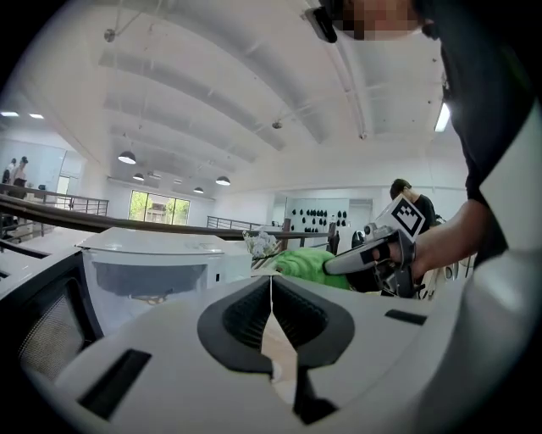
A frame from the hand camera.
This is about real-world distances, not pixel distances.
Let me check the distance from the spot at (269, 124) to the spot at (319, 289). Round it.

Just about 3.6 m.

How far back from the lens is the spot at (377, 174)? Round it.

The camera is 2.4 m from the spot at (377, 174).

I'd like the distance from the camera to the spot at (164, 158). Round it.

I'd say 3.8 m.

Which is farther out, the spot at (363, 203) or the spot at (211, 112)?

Farther: the spot at (363, 203)

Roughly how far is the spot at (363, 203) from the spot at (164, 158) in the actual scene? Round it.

Around 7.3 m.

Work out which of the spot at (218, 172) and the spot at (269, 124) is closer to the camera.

the spot at (269, 124)

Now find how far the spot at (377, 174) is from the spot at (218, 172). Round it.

5.5 m or so.

